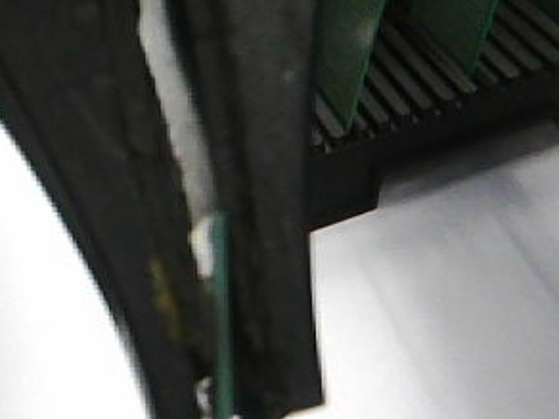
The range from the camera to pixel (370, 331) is thirty-six centimetres.
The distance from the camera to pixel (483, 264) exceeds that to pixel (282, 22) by twenty-seven centimetres.
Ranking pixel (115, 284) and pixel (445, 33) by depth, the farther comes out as pixel (445, 33).
